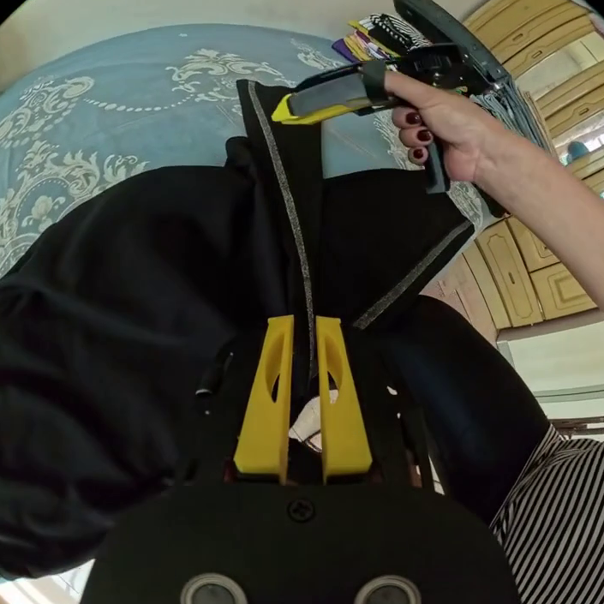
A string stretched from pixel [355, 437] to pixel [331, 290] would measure 23.1 centimetres.
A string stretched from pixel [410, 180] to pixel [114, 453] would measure 63.2 centimetres.
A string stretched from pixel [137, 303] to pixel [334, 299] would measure 21.0 centimetres.
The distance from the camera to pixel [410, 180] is 45.1 centimetres.
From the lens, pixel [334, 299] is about 28.6 centimetres away.
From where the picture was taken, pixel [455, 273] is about 147.1 centimetres away.
